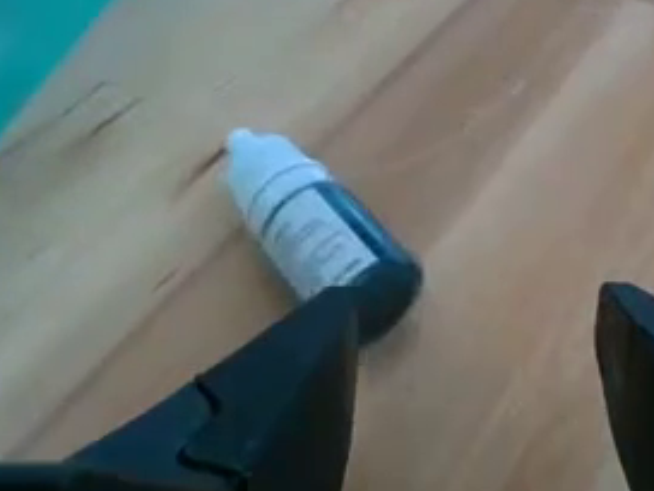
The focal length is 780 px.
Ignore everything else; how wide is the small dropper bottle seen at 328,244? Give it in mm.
17 millimeters
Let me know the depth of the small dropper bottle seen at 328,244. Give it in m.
0.125 meters
